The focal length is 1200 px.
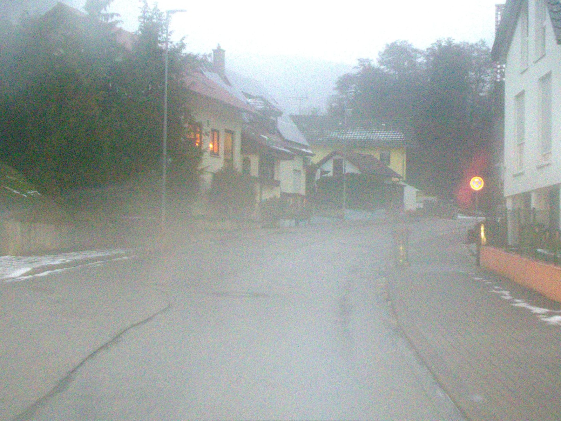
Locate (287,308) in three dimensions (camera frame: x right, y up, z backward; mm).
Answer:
(100, -1333, -16406)

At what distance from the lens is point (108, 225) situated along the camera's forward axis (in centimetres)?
3471

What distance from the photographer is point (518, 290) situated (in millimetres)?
19446

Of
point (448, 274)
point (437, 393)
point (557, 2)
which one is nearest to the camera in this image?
point (437, 393)

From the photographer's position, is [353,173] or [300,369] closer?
[300,369]

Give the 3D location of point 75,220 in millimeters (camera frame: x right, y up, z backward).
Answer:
(-5256, -267, -30897)

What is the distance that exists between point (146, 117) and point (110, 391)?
114ft

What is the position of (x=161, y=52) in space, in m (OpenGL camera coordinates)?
(-4.57, 6.00, -46.05)

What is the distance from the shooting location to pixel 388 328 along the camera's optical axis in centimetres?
1412

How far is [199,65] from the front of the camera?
46.9m

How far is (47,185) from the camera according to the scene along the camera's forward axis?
32224 millimetres

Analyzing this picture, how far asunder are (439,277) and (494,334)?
8.32m

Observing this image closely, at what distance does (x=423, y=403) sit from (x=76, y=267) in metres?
16.7

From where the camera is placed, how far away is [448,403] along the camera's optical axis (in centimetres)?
909

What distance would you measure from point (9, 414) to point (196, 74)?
127 feet

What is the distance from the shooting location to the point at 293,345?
1253 cm

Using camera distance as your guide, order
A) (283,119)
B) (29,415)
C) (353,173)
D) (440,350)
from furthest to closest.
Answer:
(353,173)
(283,119)
(440,350)
(29,415)

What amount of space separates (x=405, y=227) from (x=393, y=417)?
64.8 ft

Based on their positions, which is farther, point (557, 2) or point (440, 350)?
point (557, 2)

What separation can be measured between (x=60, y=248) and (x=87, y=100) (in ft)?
16.7

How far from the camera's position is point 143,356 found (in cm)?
1120

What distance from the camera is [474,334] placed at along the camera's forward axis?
13.4 metres

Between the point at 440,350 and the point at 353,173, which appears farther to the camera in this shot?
the point at 353,173
